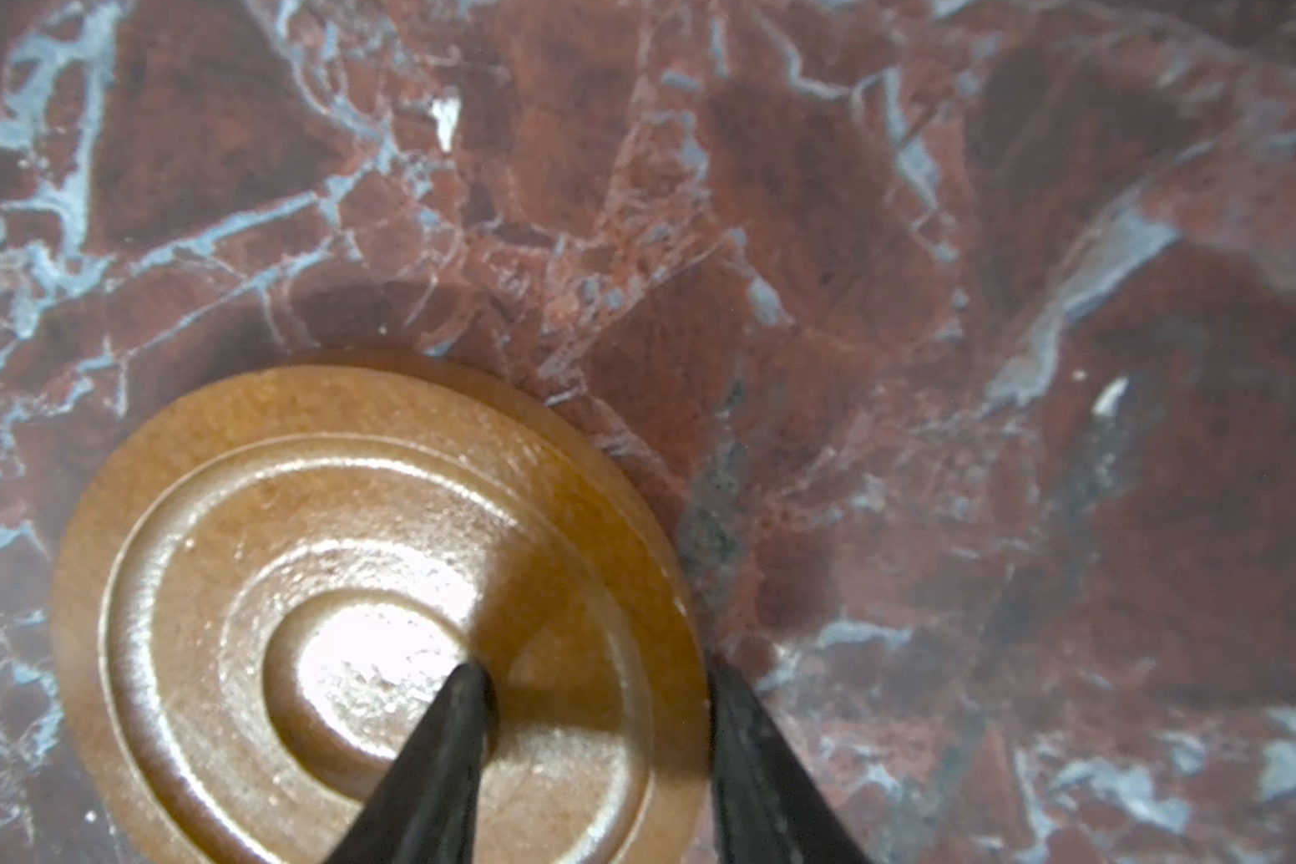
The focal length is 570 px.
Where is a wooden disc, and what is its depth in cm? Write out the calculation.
Position in the image: (343, 527)
Opposite edges: (53, 611), (687, 611)
Size in the image = 687 - 53 = 634 px
Physical size ~ 10.2 cm
Distance from the camera = focal length * physical size / size in the image = 570 * 10.2 / 634 = 9.2 cm
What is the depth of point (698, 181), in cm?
8.0
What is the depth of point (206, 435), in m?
0.08
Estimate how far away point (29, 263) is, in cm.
9.2
